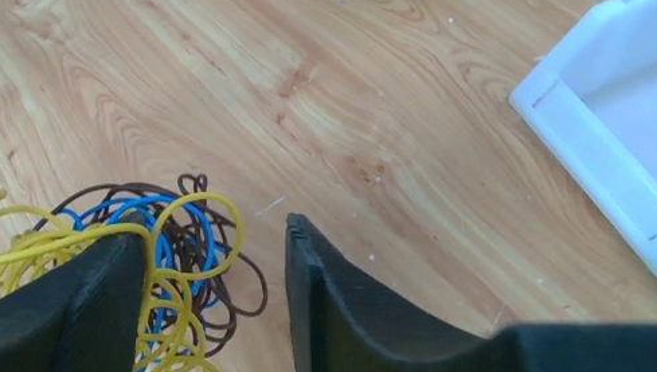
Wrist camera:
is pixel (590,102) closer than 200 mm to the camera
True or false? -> false
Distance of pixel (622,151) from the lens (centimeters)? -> 31.2 cm.
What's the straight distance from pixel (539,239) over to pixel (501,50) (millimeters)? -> Around 135 mm, point to point.
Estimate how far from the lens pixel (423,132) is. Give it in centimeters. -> Around 38.1 cm.
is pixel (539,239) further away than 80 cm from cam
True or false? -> false
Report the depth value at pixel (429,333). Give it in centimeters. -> It's 7.8 cm away.
